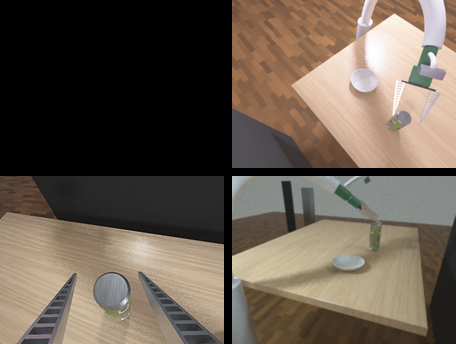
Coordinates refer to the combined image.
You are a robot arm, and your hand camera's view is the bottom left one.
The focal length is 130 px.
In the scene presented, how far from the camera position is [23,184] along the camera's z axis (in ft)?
6.755

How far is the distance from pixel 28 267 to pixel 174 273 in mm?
397

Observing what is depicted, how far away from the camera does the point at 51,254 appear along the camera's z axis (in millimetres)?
394

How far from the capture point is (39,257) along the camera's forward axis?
394 mm

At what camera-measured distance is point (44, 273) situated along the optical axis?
0.364m

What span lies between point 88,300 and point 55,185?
23.81 inches

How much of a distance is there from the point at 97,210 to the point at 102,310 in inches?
21.37

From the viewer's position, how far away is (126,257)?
360 millimetres

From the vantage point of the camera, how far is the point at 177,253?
1.149 ft

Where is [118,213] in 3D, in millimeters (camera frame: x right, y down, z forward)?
(29, -238, 664)

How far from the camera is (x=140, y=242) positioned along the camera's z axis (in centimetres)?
37.9

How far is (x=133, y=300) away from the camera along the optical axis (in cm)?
30.6

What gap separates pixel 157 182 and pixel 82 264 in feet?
1.307

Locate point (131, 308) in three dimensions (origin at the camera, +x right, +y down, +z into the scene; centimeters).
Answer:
(4.1, 10.4, 29.9)

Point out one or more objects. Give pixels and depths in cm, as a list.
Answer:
- can (113, 294): 18.1 cm
